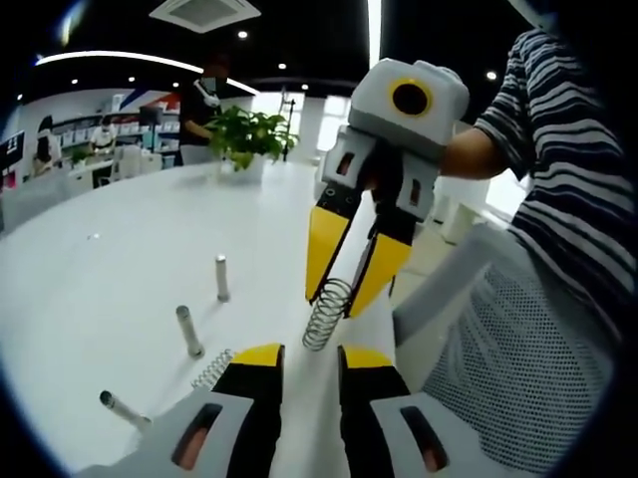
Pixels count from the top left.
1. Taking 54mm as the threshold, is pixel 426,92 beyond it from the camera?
Yes.
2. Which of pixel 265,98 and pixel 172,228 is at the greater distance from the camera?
pixel 265,98
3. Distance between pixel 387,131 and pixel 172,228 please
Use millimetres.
419
